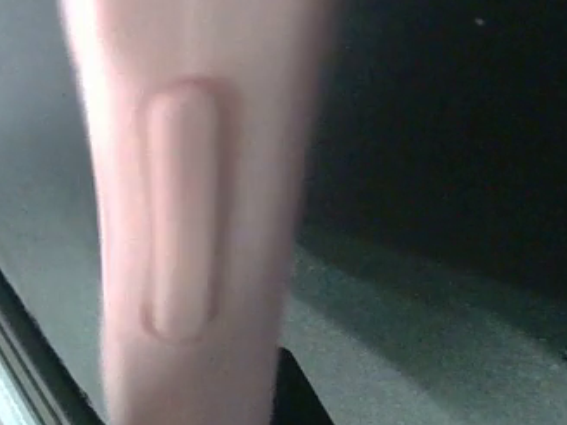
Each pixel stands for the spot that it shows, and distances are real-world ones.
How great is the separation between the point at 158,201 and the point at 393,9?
0.057 metres

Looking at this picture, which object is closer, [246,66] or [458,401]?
[246,66]

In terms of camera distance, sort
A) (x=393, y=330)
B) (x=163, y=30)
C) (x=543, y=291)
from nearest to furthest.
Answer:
1. (x=163, y=30)
2. (x=543, y=291)
3. (x=393, y=330)

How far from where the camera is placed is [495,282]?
0.327 ft

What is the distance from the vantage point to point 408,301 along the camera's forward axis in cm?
11.4

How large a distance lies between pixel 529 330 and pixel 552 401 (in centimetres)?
1.0

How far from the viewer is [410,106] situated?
9.9 cm

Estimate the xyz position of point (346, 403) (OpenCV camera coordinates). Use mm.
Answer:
(12, 37, 139)

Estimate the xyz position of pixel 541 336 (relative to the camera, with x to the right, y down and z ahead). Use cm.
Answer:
(3.4, 1.6, 9.7)

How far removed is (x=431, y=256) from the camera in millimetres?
107

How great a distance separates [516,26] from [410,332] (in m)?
0.055

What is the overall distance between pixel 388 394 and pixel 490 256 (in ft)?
0.133

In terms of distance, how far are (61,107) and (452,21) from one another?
0.145 meters

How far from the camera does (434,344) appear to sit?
114 millimetres

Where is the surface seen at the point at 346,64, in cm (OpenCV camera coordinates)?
(1.0, -2.3, 10.5)

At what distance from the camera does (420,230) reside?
0.107 metres

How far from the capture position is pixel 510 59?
0.085 meters

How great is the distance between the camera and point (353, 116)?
10.9cm

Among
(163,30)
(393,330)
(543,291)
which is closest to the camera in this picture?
(163,30)

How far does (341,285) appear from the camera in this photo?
12.7 centimetres

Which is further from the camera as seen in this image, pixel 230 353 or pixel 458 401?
pixel 458 401

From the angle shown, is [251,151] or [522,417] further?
[522,417]

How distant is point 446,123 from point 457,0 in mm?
17
